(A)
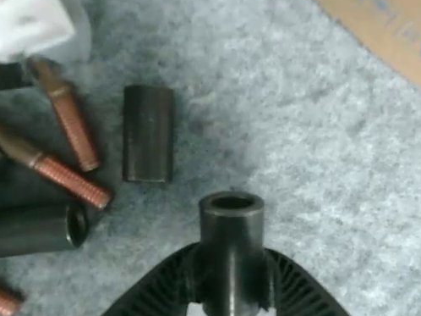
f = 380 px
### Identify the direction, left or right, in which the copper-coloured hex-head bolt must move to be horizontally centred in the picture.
right

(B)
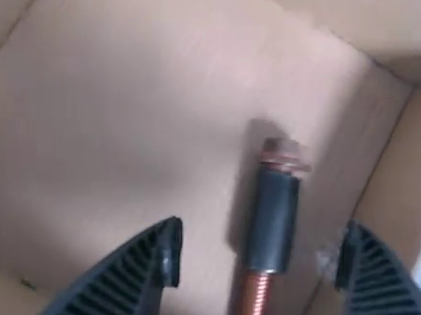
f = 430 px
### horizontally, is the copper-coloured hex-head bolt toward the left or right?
right

